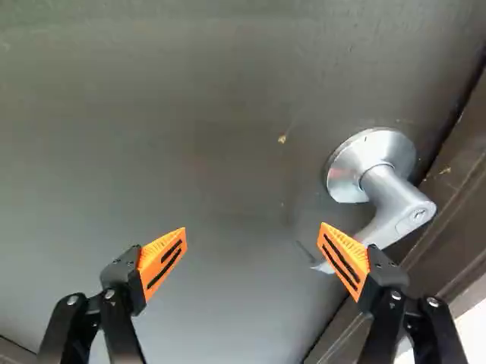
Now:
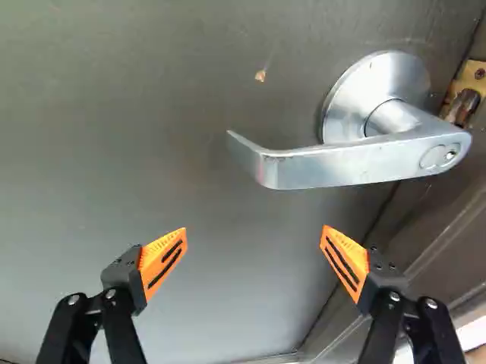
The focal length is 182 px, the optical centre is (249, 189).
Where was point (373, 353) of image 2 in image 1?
on the gripper
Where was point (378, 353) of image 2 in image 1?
on the gripper
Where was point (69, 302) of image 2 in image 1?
on the gripper
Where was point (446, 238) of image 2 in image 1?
[411, 256]
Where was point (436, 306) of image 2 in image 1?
on the gripper
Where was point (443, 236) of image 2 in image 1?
[410, 255]
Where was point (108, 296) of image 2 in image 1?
on the gripper
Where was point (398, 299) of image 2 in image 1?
on the gripper
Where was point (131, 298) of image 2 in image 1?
on the gripper
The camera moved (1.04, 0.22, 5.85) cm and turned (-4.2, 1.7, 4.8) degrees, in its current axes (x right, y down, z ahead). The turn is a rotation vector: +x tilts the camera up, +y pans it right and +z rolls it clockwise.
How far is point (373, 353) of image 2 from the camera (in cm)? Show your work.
Match in image 1: it moves with the camera, so can't triangulate
Depth by eye ≈ 7.7 cm
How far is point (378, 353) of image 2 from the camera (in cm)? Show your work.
Match in image 1: it moves with the camera, so can't triangulate
Depth by eye ≈ 7.7 cm
